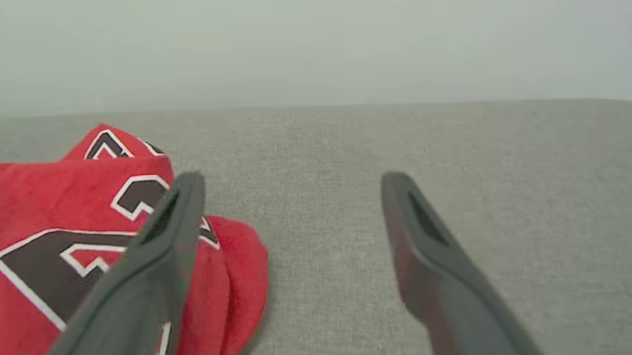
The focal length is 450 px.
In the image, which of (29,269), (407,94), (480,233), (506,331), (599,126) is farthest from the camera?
(407,94)

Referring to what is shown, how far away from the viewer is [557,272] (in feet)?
0.91

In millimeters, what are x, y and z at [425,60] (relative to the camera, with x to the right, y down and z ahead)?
(146, -158, 602)

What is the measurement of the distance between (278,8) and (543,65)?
1.177 ft

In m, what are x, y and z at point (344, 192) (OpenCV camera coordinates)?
(0.021, 0.011, 0.335)

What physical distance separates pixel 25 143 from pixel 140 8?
9.56 inches

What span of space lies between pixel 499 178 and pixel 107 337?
0.33 metres

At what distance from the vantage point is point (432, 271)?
82 mm

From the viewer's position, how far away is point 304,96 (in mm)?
637

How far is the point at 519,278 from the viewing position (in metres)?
0.27

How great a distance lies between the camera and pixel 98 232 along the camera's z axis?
0.642ft

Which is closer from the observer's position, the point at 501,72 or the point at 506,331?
the point at 506,331

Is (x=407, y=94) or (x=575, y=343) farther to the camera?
(x=407, y=94)

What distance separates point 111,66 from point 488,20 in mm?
517

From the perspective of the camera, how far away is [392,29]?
1.894 ft

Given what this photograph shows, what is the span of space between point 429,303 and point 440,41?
55.9 cm

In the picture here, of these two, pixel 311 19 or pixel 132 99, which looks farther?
pixel 132 99

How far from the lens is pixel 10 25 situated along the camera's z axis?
583 millimetres

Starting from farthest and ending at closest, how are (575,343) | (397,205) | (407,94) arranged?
(407,94)
(575,343)
(397,205)

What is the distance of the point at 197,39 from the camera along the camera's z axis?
0.59 meters

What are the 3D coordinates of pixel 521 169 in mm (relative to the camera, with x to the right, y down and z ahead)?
(159, -7, 355)

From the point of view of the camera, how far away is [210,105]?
2.140ft

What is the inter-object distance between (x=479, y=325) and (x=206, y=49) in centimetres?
58.9
